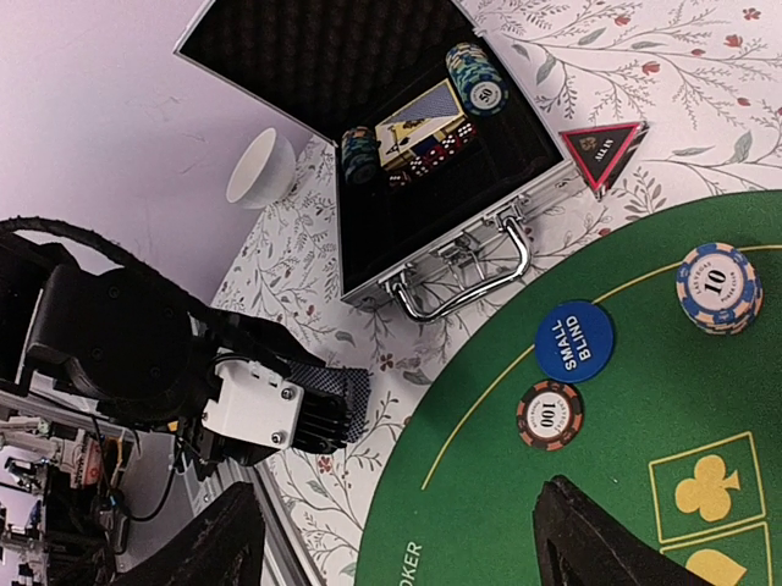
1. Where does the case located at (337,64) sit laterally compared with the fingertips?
left: 5.4 centimetres
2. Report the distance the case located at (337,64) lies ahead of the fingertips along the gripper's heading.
~36.4 centimetres
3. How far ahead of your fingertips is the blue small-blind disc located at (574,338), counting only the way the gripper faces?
~12.5 centimetres
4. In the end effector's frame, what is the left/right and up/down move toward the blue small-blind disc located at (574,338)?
right: 10.2 centimetres / down: 3.1 centimetres
